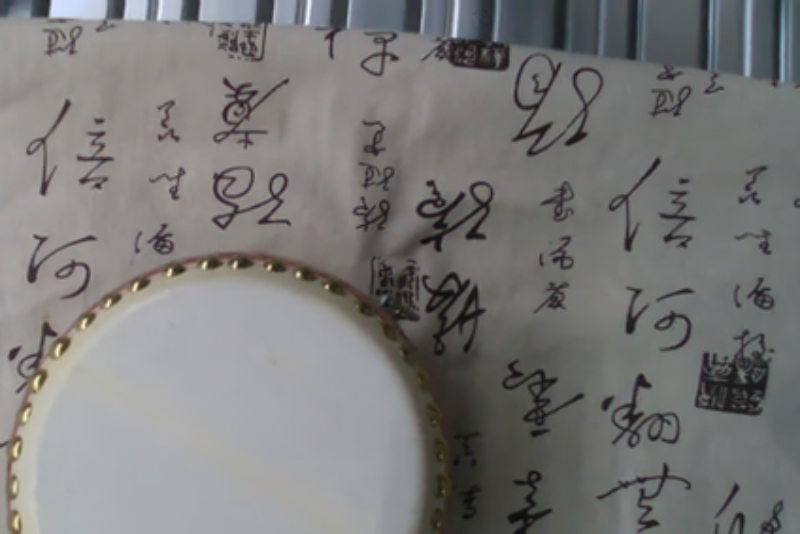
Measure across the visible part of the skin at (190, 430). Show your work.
Physical size ≈ 15.4 cm
Endpoints: (10, 450), (434, 405)
Size in the image = sqrt((434 - 10)^2 + (450 - 405)^2) = 426 px
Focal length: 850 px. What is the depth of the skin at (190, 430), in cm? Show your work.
Distance = focal length * physical size / size in the image = 850 * 15.4 / 426 = 30.7 cm
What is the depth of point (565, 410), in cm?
41.6
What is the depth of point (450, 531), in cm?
41.0
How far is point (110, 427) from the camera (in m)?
0.301
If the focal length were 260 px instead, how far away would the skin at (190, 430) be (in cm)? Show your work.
Distance = focal length * physical size / size in the image = 260 * 15.4 / 426 = 9.4 cm
